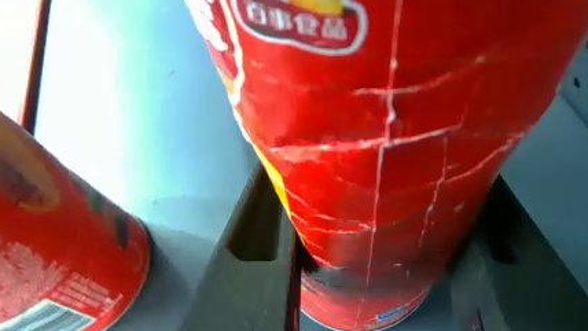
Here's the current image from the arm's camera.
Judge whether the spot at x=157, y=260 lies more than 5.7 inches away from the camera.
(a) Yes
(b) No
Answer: a
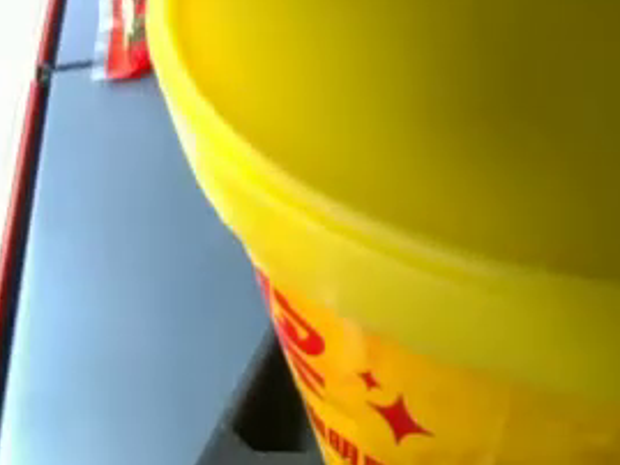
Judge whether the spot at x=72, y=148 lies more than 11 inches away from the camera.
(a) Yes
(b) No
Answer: a
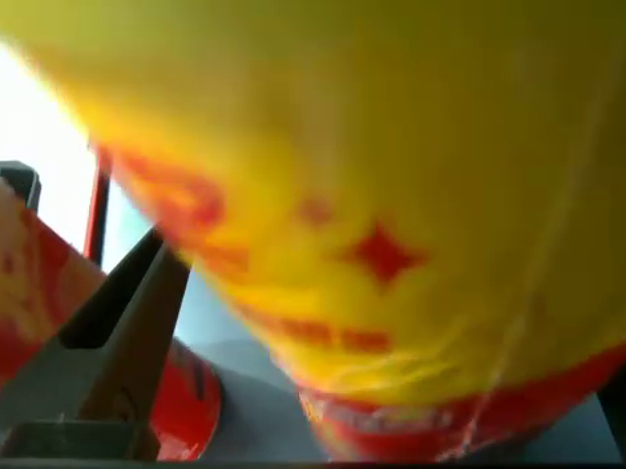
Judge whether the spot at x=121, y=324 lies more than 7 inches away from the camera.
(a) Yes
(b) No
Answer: b
